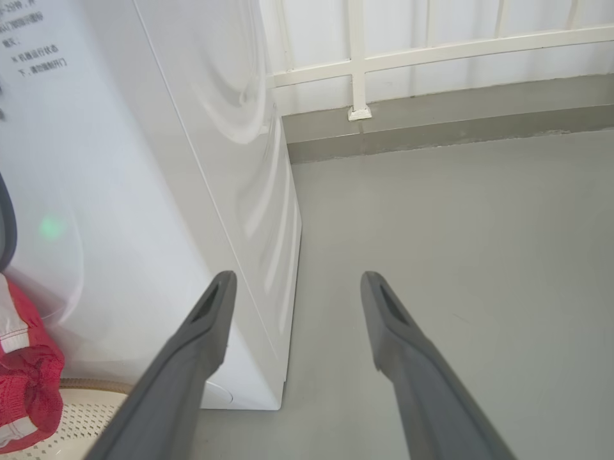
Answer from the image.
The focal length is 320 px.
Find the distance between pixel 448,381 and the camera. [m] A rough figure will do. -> 0.07 meters
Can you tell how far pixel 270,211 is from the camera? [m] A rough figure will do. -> 0.47 meters
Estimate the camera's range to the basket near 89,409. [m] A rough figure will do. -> 0.40 meters
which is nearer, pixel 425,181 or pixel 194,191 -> Pixel 194,191
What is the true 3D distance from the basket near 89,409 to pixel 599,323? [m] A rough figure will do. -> 0.77 meters
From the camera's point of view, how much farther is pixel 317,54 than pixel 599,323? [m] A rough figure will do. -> 0.56 meters
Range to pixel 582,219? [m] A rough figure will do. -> 0.67 meters
